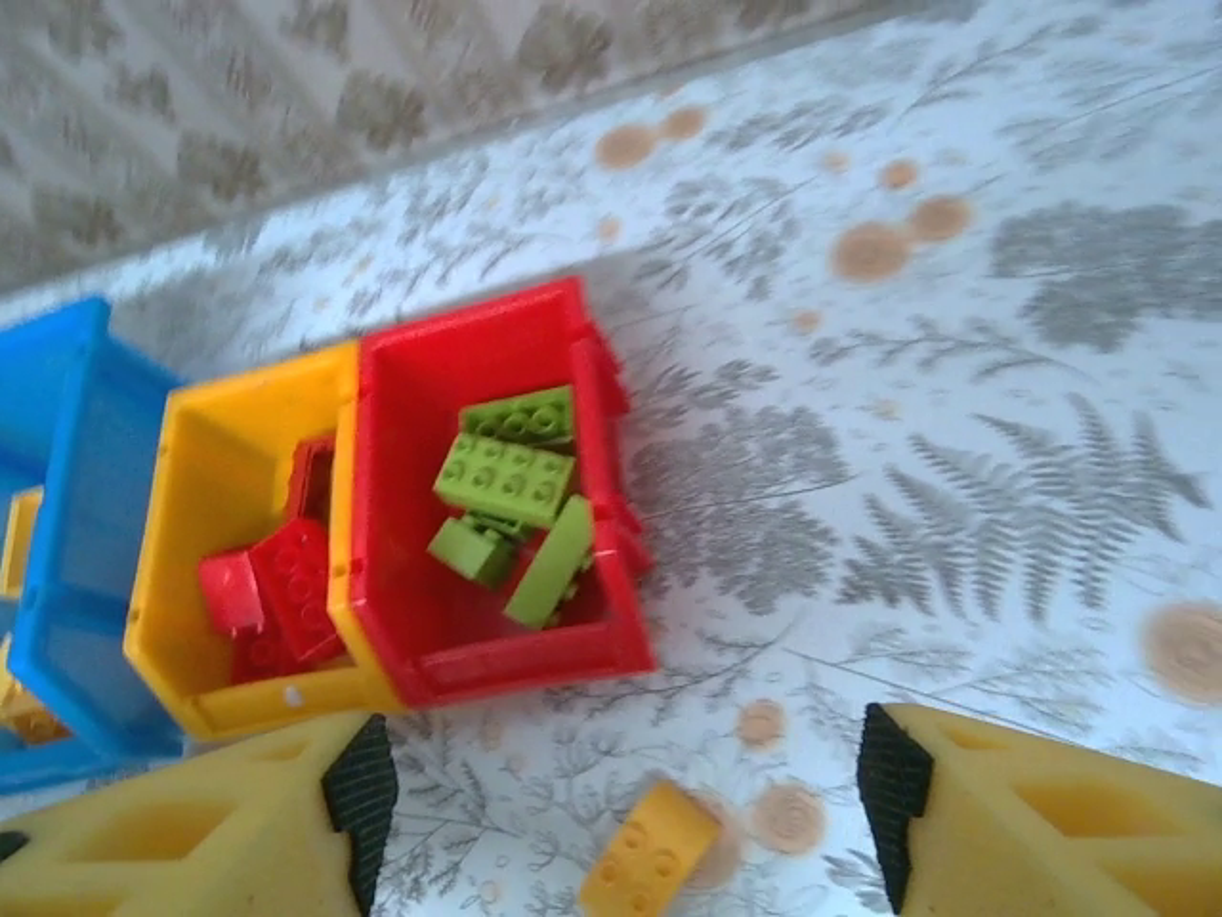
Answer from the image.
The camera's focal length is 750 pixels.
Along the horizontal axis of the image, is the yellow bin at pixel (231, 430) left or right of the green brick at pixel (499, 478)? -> Left.
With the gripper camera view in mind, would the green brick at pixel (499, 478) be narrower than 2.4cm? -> No.
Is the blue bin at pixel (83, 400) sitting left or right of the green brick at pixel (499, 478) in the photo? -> Left.
